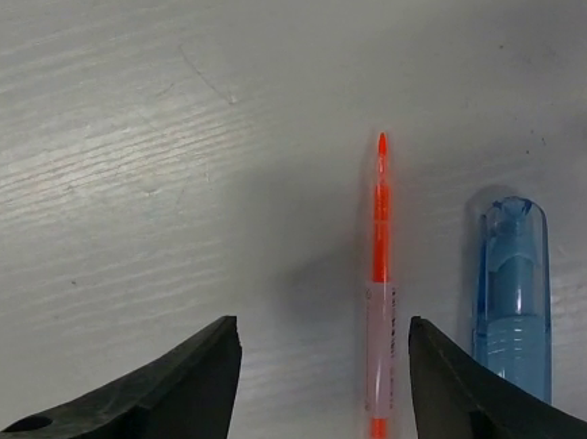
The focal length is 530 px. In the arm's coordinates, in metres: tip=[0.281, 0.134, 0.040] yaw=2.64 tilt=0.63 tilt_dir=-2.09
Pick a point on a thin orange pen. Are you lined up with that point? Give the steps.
Thin orange pen: pixel (380, 288)
Spot straight below the gripper: (324, 302)
Gap right in the image: about 0.019 m
Gap up in the image: about 0.006 m
Image right, in the arm's axes = (cos(yaw), sin(yaw)) = (cos(2.64), sin(2.64)) = (-0.877, 0.481)
Image up, in the arm's axes = (-sin(yaw), cos(yaw)) = (-0.481, -0.877)
Move = gap right * image right + gap up * image up = 0.019 * (-0.877, 0.481) + 0.006 * (-0.481, -0.877) = (-0.020, 0.004) m
Target = tip + move = (0.281, 0.134) + (-0.020, 0.004) = (0.261, 0.138) m
Length of the move = sqrt((-0.020)^2 + 0.004^2) = 0.02040 m
Lined up (within 0.02 m)? 0.02040 >= 0.02, so no
